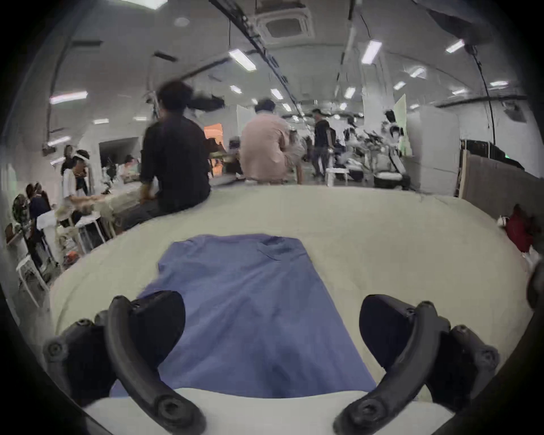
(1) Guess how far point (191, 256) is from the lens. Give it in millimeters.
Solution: 329 mm
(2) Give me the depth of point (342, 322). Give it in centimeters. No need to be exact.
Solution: 18 cm
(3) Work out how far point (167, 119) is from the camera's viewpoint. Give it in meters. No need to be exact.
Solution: 0.57 m
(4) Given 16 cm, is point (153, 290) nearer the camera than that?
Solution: No
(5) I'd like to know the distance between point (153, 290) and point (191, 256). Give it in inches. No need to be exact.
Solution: 5 in
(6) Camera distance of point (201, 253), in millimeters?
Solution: 353 mm
